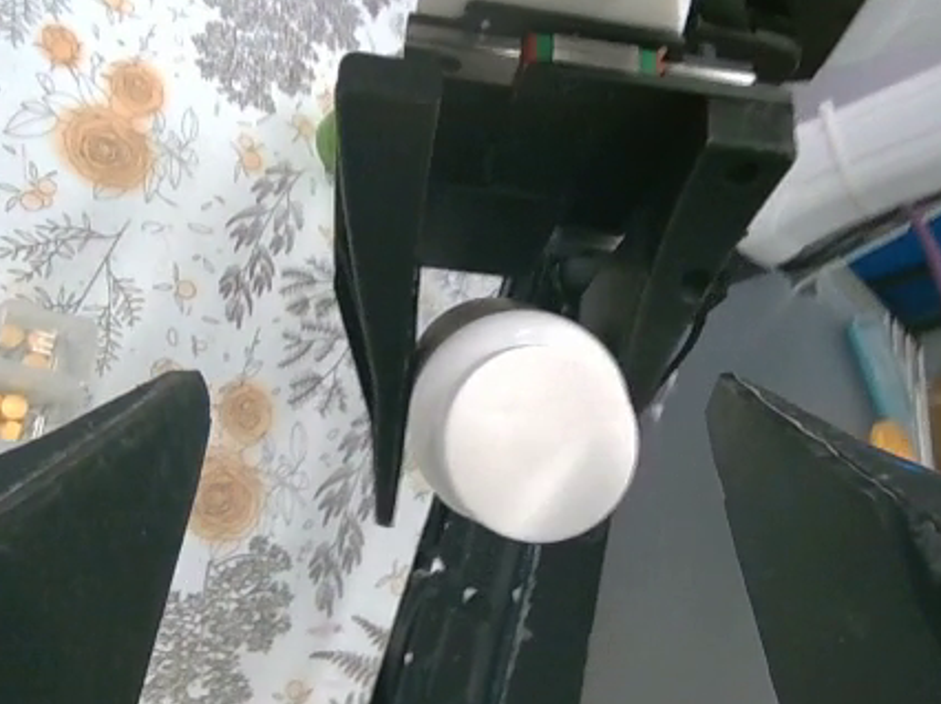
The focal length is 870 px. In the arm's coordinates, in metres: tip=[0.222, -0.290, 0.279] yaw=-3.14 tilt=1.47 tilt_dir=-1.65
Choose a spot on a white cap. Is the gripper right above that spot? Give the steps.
White cap: pixel (520, 433)
Where the gripper would land: (13, 617)
Gap right in the image ≈ 0.024 m
Gap up in the image ≈ 0.002 m
Image right, in the arm's axes = (cos(yaw), sin(yaw)) = (cos(-3.14), sin(-3.14)) = (-1.000, -0.002)
Image up, in the arm's axes = (-sin(yaw), cos(yaw)) = (0.002, -1.000)
Move = gap right × image right + gap up × image up = 0.024 × (-1.000, -0.002) + 0.002 × (0.002, -1.000) = (-0.024, -0.002) m
New position = tip + move = (0.222, -0.290) + (-0.024, -0.002) = (0.198, -0.292) m
Length of the move = √((-0.024)² + (-0.002)²) = 0.024 m
Lined up (within 0.02 m)? 0.024 ≥ 0.02, so no
